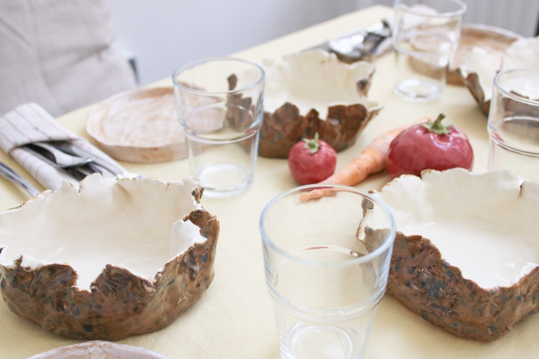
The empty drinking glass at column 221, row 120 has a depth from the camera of 78.5 centimeters.
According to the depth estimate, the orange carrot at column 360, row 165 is 78.8 centimeters from the camera.
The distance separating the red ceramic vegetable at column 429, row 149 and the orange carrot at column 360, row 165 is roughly 6.6 centimeters.
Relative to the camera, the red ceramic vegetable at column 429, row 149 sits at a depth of 75.5 centimeters.
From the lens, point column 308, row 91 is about 90.4 centimeters away.
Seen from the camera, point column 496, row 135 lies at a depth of 73.9 centimeters.
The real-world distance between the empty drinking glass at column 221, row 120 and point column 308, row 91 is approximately 14.8 centimeters.
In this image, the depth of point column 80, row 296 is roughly 61.0 centimeters.
